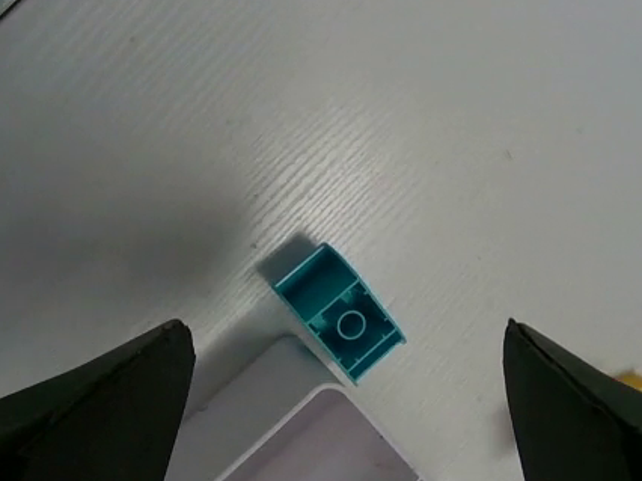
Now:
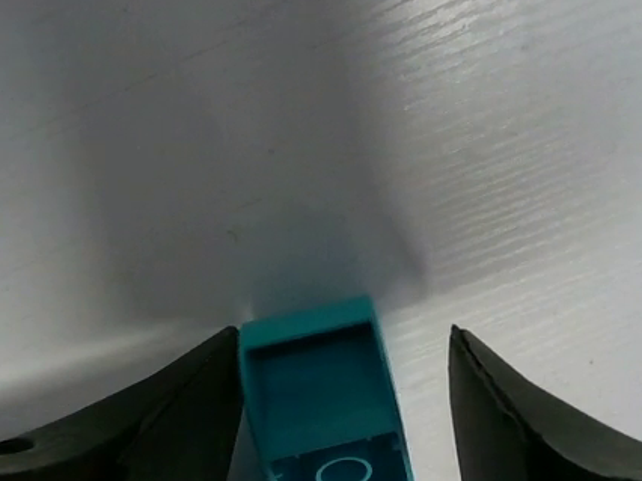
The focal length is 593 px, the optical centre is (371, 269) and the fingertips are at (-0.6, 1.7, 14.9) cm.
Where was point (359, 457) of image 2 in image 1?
[356, 311]
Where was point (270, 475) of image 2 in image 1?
[312, 332]
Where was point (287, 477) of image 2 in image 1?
[323, 333]
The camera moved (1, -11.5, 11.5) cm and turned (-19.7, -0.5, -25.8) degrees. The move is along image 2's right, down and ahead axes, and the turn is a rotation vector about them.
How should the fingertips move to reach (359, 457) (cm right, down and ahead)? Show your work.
In image 1: (356, 311)
Lens distortion: small
With the camera's turn undone = (356, 311) rotated by (19.7, 0.5, 25.8) degrees = (390, 100)
Shift in y = 100 - 457 = -357 px
Pixels from centre = 100 - 269 = -169 px
Depth = (focal length × move down - pixels from centre × move ahead) / shift = (593 × (-11.5) - (-169) × 11.5) / (-357) = (-6819.5 - (-1943.5)) / (-357) = -4876 / (-357) = 13.7 cm
Right of the camera = (x - centre x) × depth / focal length = (359 - 371) × 13.7 / 593 = -0.3 cm
Down from the camera = (y - centre y) × depth / focal length = (457 - 269) × 13.7 / 593 = 4.3 cm
Offset = (right, down, depth) - fingertips = (-0.3, 4.3, 13.7) - (-0.6, 1.7, 14.9) = (0.3, 2.6, -1.2) cm
If I closed now, would that point be between the fingertips? maybe
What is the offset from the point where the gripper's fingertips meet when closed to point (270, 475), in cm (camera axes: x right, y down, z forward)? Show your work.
In image 1: (312, 332)
Lens distortion: small
With the camera's turn undone = (312, 332) rotated by (19.7, 0.5, 25.8) degrees = (340, 100)
Shift in y = 100 - 475 = -375 px
Pixels from centre = 100 - 269 = -169 px
Depth = (focal length × move down - pixels from centre × move ahead) / shift = (593 × (-11.5) - (-169) × 11.5) / (-375) = (-6819.5 - (-1943.5)) / (-375) = -4876 / (-375) = 13.0 cm
Right of the camera = (x - centre x) × depth / focal length = (270 - 371) × 13.0 / 593 = -2.2 cm
Down from the camera = (y - centre y) × depth / focal length = (475 - 269) × 13.0 / 593 = 4.5 cm
Offset = (right, down, depth) - fingertips = (-2.2, 4.5, 13.0) - (-0.6, 1.7, 14.9) = (-1.6, 2.8, -1.9) cm
If I closed now, would that point be between the fingertips? maybe
